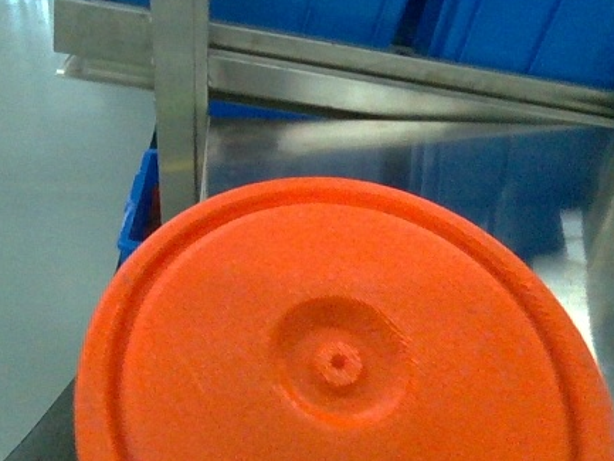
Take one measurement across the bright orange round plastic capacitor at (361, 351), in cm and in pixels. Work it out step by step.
Physical span ≈ 5.8 cm
Opposite edges: (84, 351), (587, 351)
Span in the image = 587 − 84 = 503 px
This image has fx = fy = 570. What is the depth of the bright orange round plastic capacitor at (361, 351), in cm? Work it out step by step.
Distance = focal length × physical span / span in the image = 570 × 5.8 / 503 = 6.6 cm
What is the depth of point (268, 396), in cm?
6.6
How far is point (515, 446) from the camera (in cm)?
6.2
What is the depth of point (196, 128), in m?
0.713
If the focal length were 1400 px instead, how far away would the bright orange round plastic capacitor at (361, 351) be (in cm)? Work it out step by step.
Distance = focal length × physical span / span in the image = 1400 × 5.8 / 503 = 16.1 cm
